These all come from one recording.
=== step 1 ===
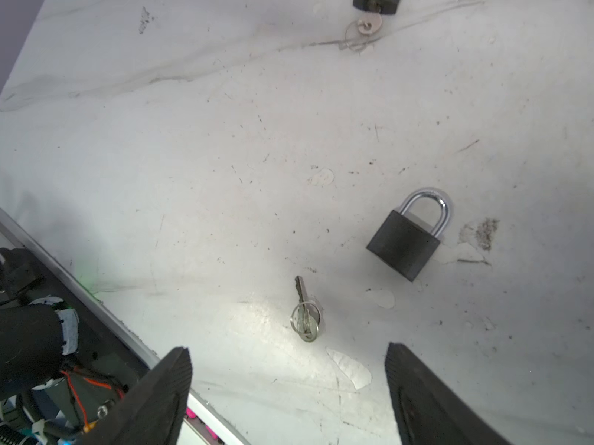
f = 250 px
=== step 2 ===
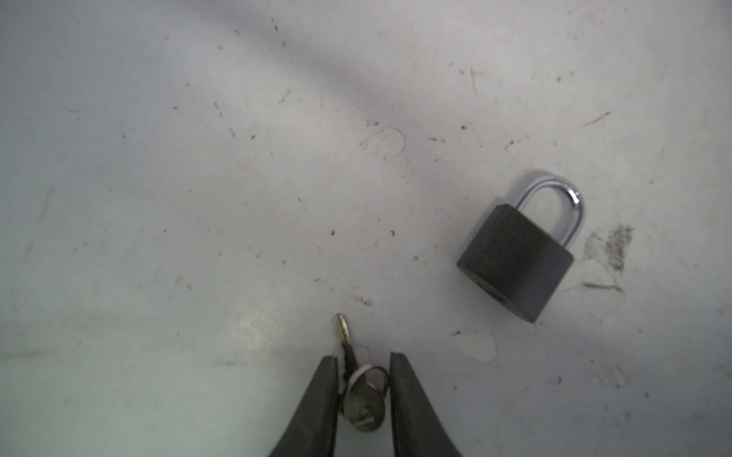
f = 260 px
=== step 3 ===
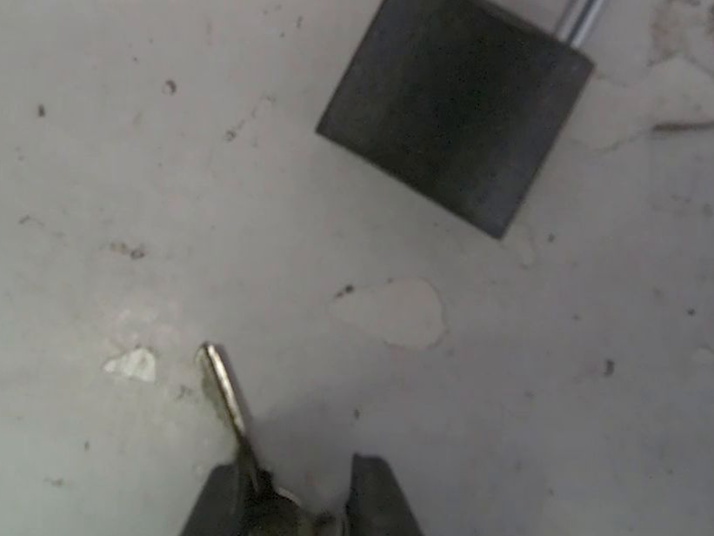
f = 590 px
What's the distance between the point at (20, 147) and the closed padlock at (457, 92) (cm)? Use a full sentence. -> The closed padlock at (457, 92) lies at a distance from the point at (20, 147) of about 7.5 centimetres.
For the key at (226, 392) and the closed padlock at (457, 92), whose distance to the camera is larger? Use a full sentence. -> Between the key at (226, 392) and the closed padlock at (457, 92), the one lying at greater depth is the key.
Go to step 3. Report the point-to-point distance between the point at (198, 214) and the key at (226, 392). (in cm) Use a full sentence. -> Going straight from the point at (198, 214) to the key at (226, 392) covers 2.9 centimetres.
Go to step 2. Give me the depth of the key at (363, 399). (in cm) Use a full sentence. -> The key at (363, 399) appears at a camera distance of 9.0 centimetres.
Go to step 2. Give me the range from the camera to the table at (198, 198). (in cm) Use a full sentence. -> From the look of it, the table at (198, 198) is 10.4 centimetres from the camera.
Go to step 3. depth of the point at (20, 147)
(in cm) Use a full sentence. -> From the lens, the point at (20, 147) is about 9.7 centimetres away.
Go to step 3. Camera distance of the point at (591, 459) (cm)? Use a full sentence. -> The distance from the camera to the point at (591, 459) is 10.5 centimetres.
